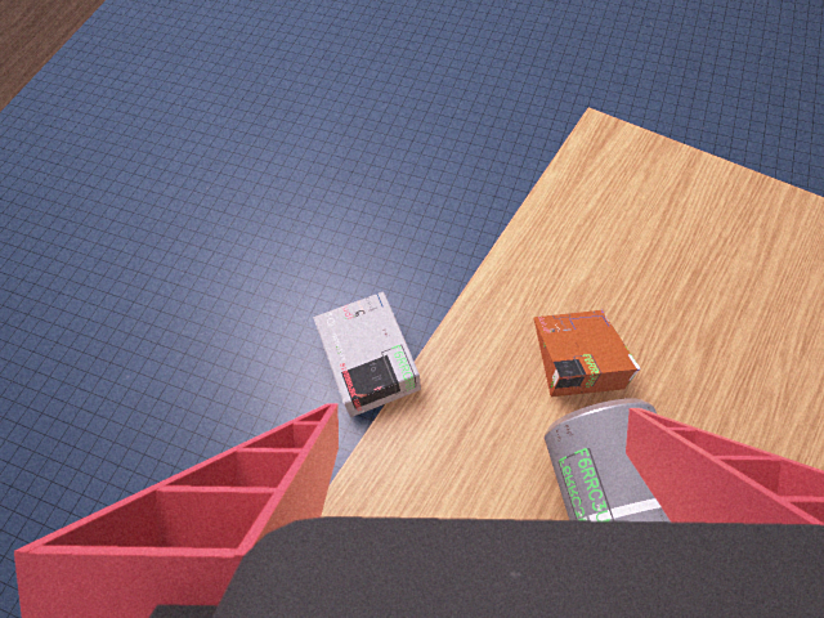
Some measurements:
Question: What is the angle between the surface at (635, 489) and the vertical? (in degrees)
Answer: roughly 83°

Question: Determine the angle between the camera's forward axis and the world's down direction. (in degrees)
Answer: roughly 28°

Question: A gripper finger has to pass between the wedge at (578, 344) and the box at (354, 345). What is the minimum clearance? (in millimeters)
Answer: roughly 86mm

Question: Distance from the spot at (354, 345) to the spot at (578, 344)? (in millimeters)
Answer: roughly 148mm

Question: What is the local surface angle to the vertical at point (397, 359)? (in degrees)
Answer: roughly 90°

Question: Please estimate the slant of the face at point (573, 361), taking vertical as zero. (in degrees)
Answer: roughly 59°

